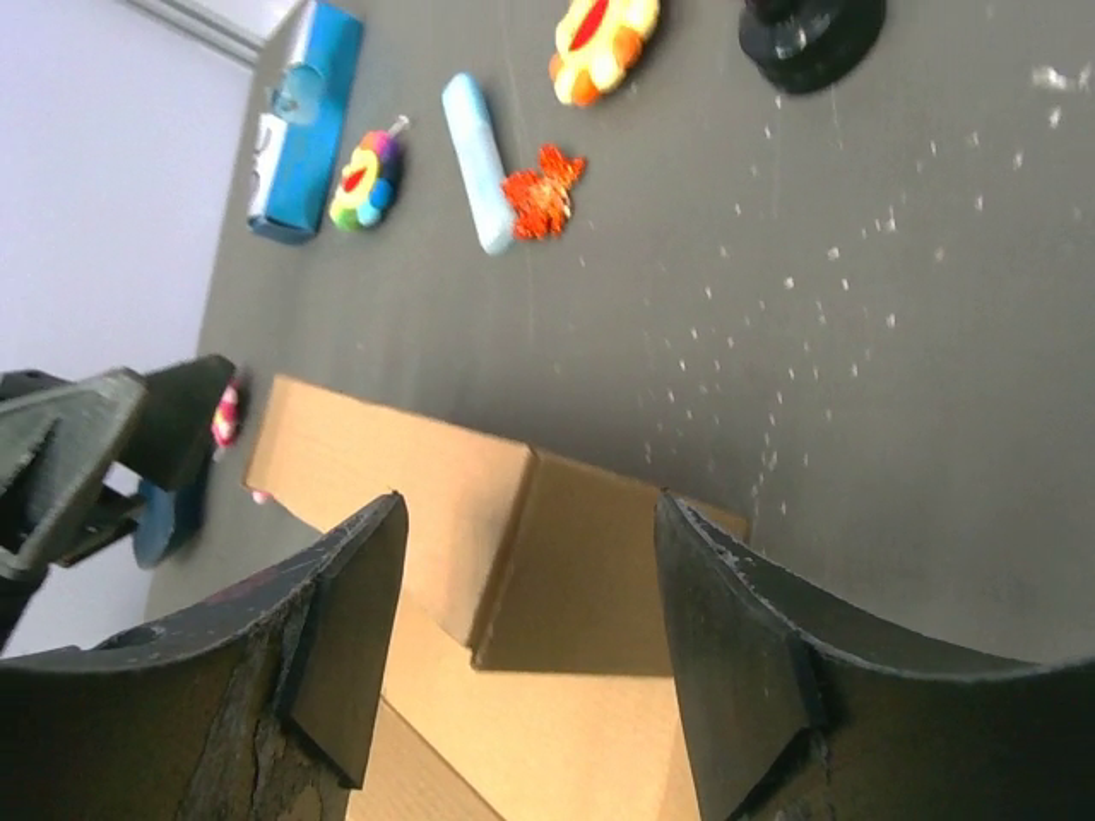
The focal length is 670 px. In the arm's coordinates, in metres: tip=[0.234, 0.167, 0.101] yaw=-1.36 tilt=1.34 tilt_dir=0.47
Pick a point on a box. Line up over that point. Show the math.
Box: pixel (531, 543)
Where the gripper would land: (546, 510)
Offset right in the picture ~ -0.005 m
Offset up in the picture ~ -0.006 m
Picture right, in the arm's axes = (cos(yaw), sin(yaw)) = (cos(-1.36), sin(-1.36)) = (0.209, -0.978)
Picture up, in the arm's axes = (-sin(yaw), cos(yaw)) = (0.978, 0.209)
Move = offset right * picture right + offset up * picture up = -0.005 * (0.209, -0.978) + (-0.006) * (0.978, 0.209) = (-0.007, 0.004) m
New position = tip + move = (0.234, 0.167) + (-0.007, 0.004) = (0.227, 0.171) m
Distance to move = sqrt((-0.007)**2 + 0.004**2) = 0.008 m
Lined up before the move (within 0.02 m)? 0.008 < 0.02, so yes
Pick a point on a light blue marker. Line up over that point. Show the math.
Light blue marker: pixel (462, 98)
Where the gripper would land: (546, 510)
Offset right in the picture ~ -0.127 m
Offset up in the picture ~ 0.255 m
Picture right, in the arm's axes = (cos(yaw), sin(yaw)) = (cos(-1.36), sin(-1.36)) = (0.209, -0.978)
Picture up, in the arm's axes = (-sin(yaw), cos(yaw)) = (0.978, 0.209)
Move = offset right * picture right + offset up * picture up = -0.127 * (0.209, -0.978) + 0.255 * (0.978, 0.209) = (0.223, 0.178) m
New position = tip + move = (0.234, 0.167) + (0.223, 0.178) = (0.457, 0.345) m
Distance to move = sqrt(0.223**2 + 0.178**2) = 0.285 m
Lined up before the move (within 0.02 m)? 0.285 >= 0.02, so no
